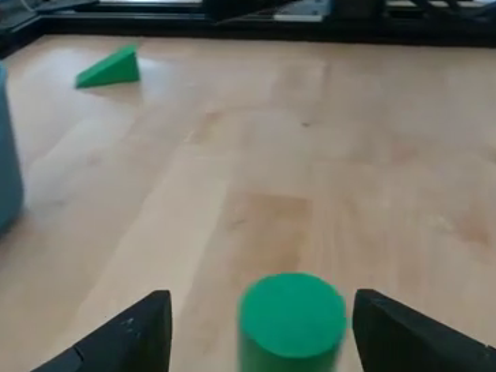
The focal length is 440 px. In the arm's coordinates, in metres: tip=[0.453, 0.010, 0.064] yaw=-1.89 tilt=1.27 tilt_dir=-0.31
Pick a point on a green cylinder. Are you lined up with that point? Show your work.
Green cylinder: pixel (292, 305)
Going straight down, the gripper lands at: (258, 341)
Error right in the picture ≈ 0.009 m
Error up in the picture ≈ 0.009 m
Picture right, in the arm's axes = (cos(yaw), sin(yaw)) = (cos(-1.89), sin(-1.89)) = (-0.314, -0.949)
Picture up, in the arm's axes = (-sin(yaw), cos(yaw)) = (0.949, -0.314)
Move = error right × picture right + error up × picture up = 0.009 × (-0.314, -0.949) + 0.009 × (0.949, -0.314) = (0.006, -0.011) m
Goal = tip + move = (0.453, 0.010) + (0.006, -0.011) = (0.459, -0.001) m
Length of the move = √(0.006² + (-0.011)²) = 0.013 m
Lined up (within 0.02 m)? 0.013 < 0.02, so yes
